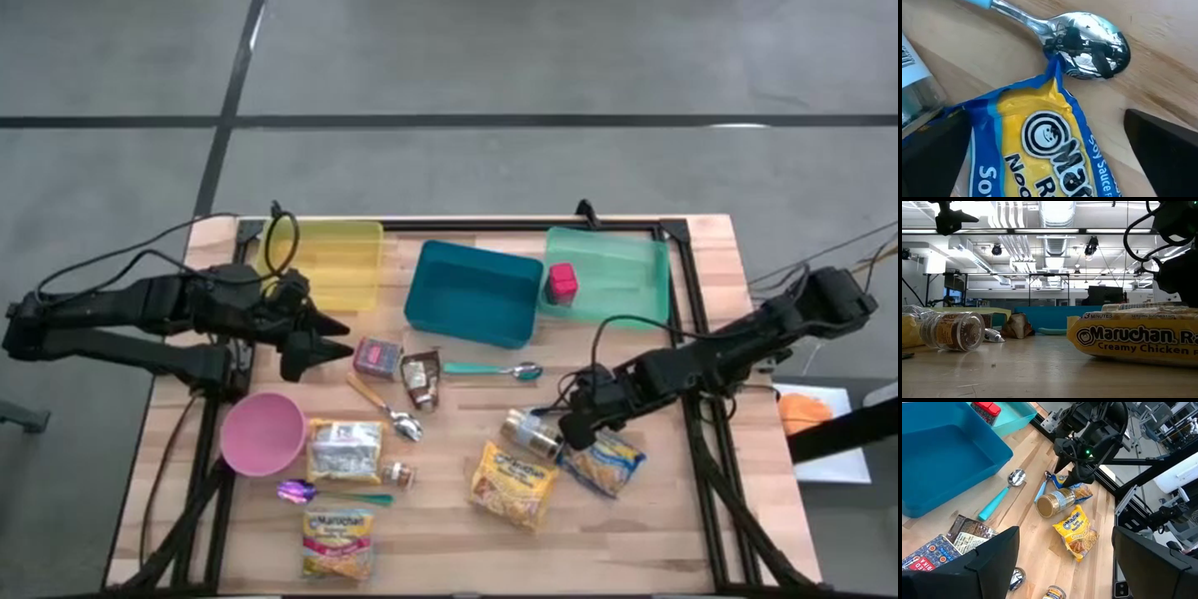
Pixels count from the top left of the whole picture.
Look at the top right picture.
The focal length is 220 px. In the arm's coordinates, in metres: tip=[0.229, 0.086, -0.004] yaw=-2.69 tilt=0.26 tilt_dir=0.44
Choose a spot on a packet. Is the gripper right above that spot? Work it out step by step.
Packet: pixel (1041, 146)
Where the gripper would land: (1054, 121)
Gap right in the picture ≈ -0.001 m
Gap up in the picture ≈ 0.000 m
Picture right, in the arm's axes = (cos(yaw), sin(yaw)) = (cos(-2.69), sin(-2.69)) = (-0.900, -0.436)
Picture up, in the arm's axes = (-sin(yaw), cos(yaw)) = (0.436, -0.900)
Move = gap right * picture right + gap up * picture up = -0.001 * (-0.900, -0.436) + 0.000 * (0.436, -0.900) = (0.001, 0.000) m
Goal = tip + move = (0.229, 0.086) + (0.001, 0.000) = (0.230, 0.086) m
Distance to move = sqrt(0.001^2 + 0.000^2) = 0.001 m
Lined up (within 0.02 m)? 0.001 < 0.02, so yes
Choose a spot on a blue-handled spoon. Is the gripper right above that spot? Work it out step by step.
Blue-handled spoon: pixel (1088, 37)
Where the gripper would land: (1054, 121)
Gap right in the picture ≈ 0.014 m
Gap up in the picture ≈ 0.042 m
Picture right, in the arm's axes = (cos(yaw), sin(yaw)) = (cos(-2.69), sin(-2.69)) = (-0.900, -0.436)
Picture up, in the arm's axes = (-sin(yaw), cos(yaw)) = (0.436, -0.900)
Move = gap right * picture right + gap up * picture up = 0.014 * (-0.900, -0.436) + 0.042 * (0.436, -0.900) = (0.006, -0.044) m
Goal = tip + move = (0.229, 0.086) + (0.006, -0.044) = (0.235, 0.042) m
Distance to move = sqrt(0.006^2 + (-0.044)^2) = 0.044 m
Lined up (within 0.02 m)? 0.044 >= 0.02, so no
